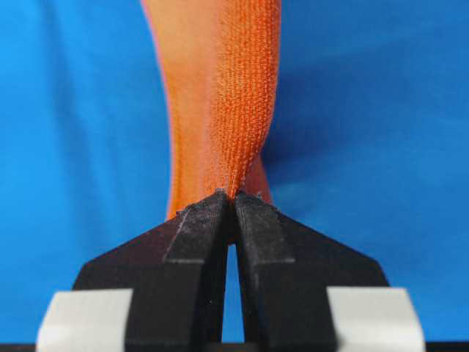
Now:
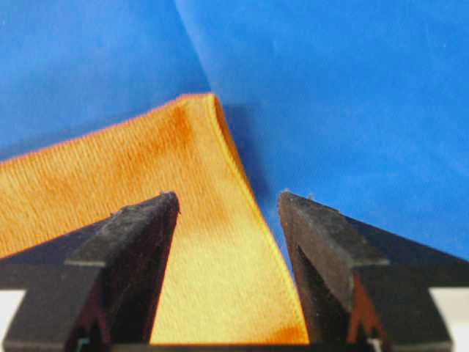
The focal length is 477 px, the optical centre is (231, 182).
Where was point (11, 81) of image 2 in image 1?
out of view
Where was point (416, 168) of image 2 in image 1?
out of view
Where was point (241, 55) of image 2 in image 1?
out of view
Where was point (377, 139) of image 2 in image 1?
out of view
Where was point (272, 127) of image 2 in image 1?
out of view
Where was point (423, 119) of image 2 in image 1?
out of view
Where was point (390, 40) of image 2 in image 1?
out of view
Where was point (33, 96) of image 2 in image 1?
out of view
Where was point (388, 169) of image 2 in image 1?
out of view
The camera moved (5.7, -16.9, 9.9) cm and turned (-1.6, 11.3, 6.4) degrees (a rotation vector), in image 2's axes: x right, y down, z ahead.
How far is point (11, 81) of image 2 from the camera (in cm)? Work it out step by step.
Same point in image 1: out of view, so can't triangulate
Depth by eye ~ 22.4 cm
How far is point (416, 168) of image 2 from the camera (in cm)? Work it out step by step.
Same point in image 1: out of view, so can't triangulate
Depth by eye ~ 23.8 cm
